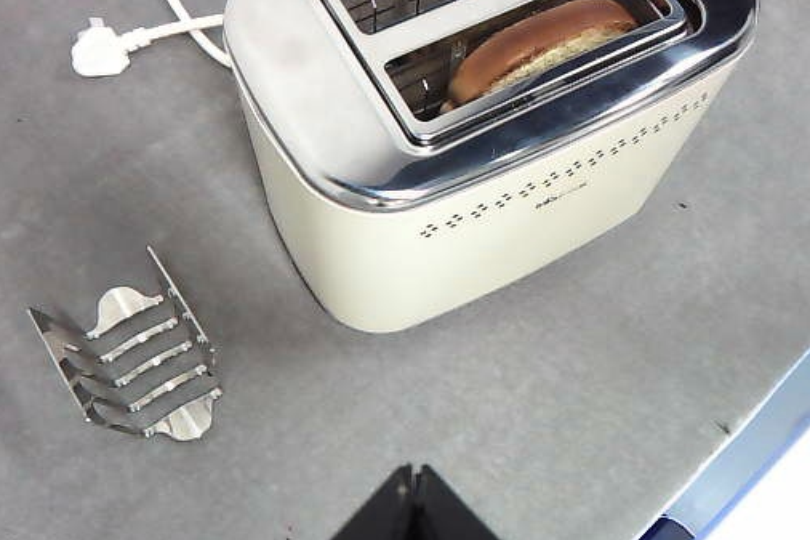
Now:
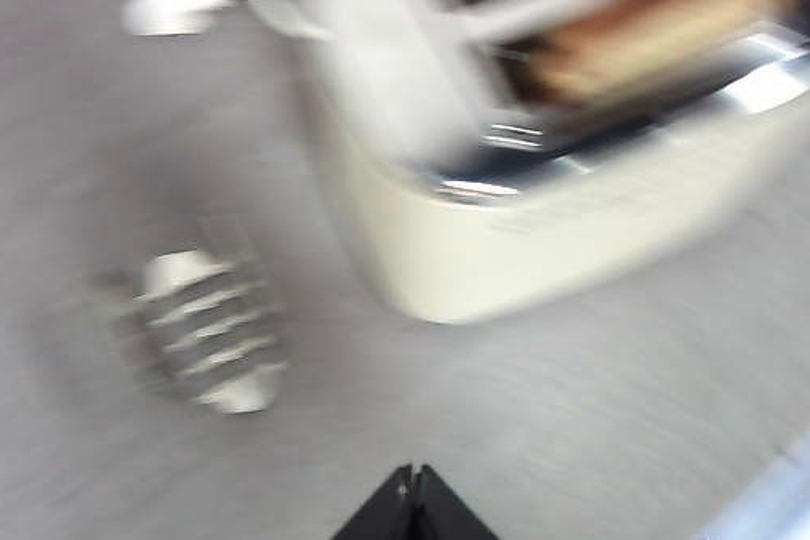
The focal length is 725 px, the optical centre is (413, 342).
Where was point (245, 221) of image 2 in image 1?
[186, 251]
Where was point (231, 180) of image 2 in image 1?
[169, 212]
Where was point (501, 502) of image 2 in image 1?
hidden
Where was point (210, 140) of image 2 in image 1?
[147, 176]
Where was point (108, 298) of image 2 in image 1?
[54, 338]
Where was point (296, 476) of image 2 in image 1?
[251, 495]
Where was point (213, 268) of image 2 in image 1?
[156, 299]
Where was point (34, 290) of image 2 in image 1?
out of view
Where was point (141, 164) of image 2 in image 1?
[80, 204]
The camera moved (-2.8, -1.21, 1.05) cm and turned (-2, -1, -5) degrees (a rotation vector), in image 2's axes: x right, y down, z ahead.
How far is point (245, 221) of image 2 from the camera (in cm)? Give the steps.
Same point in image 1: (186, 251)
Lens distortion: small
With the camera's turn undone = (186, 251) rotated by (2, 1, 5) degrees = (208, 207)
Parallax in x = 208 - 245 = -37 px
Pixels from centre = 208 - 413 = -205 px
Depth = (focal length * move right - pixels from centre * move ahead) / parallax = (725 * (-2.8) - (-205) * 1.05) / (-37) = (-2030 - (-215.25)) / (-37) = -1814.75 / (-37) = 49.0 cm
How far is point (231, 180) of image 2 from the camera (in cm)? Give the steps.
Same point in image 1: (169, 212)
Lens distortion: small
With the camera's turn undone = (169, 212) rotated by (2, 1, 5) degrees = (195, 166)
Parallax in x = 195 - 231 = -36 px
Pixels from centre = 195 - 413 = -218 px
Depth = (focal length * move right - pixels from centre * move ahead) / parallax = (725 * (-2.8) - (-218) * 1.05) / (-36) = (-2030 - (-228.9)) / (-36) = -1801.1 / (-36) = 50.0 cm
